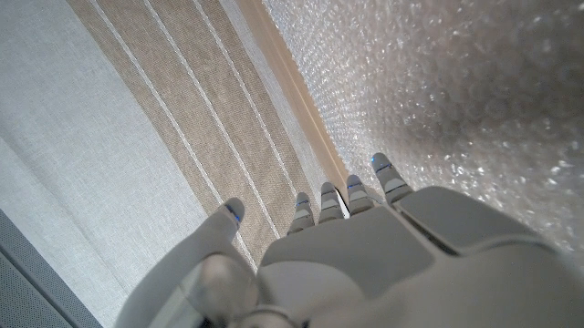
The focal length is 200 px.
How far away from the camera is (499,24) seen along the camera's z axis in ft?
0.285

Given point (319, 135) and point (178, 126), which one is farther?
point (178, 126)

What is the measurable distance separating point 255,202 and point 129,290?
0.458 meters

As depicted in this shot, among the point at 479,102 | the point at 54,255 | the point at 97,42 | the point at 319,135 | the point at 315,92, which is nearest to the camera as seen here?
the point at 479,102

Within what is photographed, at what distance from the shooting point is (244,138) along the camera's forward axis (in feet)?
1.992

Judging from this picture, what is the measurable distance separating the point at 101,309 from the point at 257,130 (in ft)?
2.289

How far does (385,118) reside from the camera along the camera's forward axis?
0.188 metres

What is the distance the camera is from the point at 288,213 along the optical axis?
0.663m

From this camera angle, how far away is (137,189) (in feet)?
1.929

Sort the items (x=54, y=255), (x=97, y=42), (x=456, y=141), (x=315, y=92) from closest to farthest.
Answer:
(x=456, y=141) < (x=315, y=92) < (x=97, y=42) < (x=54, y=255)

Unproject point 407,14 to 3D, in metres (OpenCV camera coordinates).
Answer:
(0.072, -0.086, 0.122)

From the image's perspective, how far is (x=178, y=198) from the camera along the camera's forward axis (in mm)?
606

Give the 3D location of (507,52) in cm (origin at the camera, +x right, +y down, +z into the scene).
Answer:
(9.6, -4.7, 8.9)

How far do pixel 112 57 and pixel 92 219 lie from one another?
0.418m

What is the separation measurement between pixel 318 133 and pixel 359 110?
23.4cm

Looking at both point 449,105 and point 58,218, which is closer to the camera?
point 449,105

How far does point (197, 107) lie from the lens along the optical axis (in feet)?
1.893

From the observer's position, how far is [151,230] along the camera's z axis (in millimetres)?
609

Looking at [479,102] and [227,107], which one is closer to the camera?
[479,102]

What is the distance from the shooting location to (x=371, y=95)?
0.189 m

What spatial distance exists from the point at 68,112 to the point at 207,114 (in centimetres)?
35.5

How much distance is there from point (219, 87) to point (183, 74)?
0.098 metres

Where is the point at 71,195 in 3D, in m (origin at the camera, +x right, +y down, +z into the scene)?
(-0.607, 0.067, 0.570)
